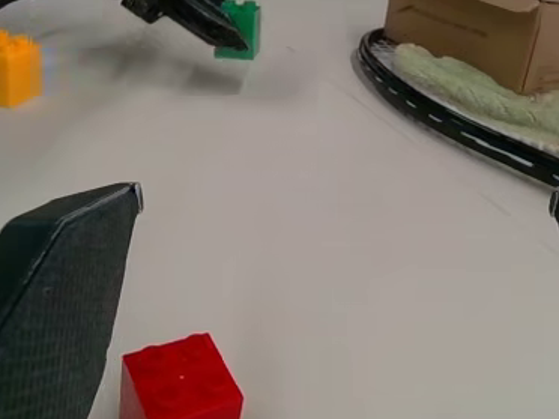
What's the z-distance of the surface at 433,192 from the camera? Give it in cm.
38.7 centimetres

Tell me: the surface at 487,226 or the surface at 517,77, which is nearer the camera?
the surface at 487,226

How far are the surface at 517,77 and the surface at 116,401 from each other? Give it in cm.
43.4 centimetres

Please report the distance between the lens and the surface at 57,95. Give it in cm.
41.5 centimetres

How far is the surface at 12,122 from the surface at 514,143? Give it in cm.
35.0 centimetres

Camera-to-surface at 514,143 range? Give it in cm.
43.8 centimetres

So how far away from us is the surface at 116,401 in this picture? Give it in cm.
22.2 centimetres

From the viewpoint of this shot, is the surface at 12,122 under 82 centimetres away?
yes

